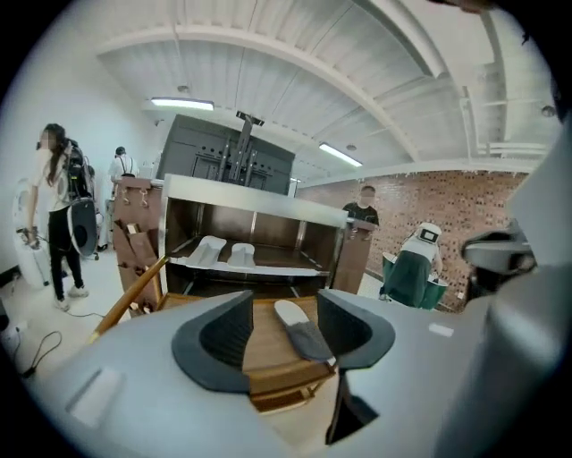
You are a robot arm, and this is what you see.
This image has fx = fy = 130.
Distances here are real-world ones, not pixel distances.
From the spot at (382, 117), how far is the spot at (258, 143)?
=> 1.95 m.
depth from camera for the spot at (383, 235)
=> 2.81 m.
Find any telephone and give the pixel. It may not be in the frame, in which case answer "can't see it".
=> can't see it
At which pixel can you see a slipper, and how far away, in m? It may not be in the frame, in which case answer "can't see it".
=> (299, 330), 0.36 m
